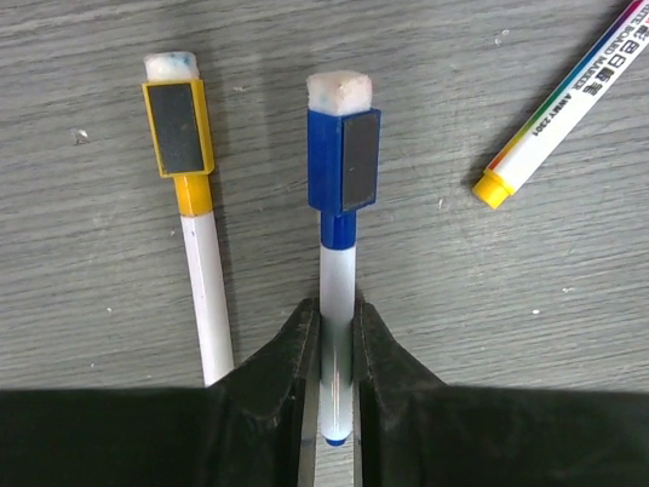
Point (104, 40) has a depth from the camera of 12.5cm.
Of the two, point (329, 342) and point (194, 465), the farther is point (329, 342).
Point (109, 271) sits 14.4cm from the camera.
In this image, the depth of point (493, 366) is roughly 16.0cm.
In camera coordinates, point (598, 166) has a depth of 14.0cm.
